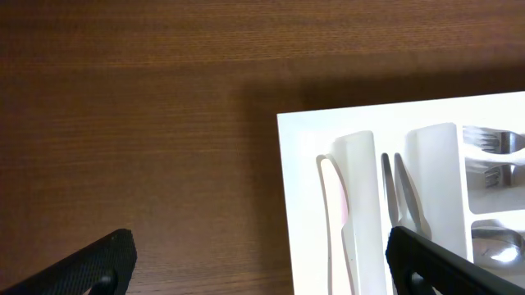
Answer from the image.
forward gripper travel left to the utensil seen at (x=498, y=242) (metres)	0.147
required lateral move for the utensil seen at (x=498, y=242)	right
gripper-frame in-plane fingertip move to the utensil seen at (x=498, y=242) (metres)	0.262 to the right; 0.152 down
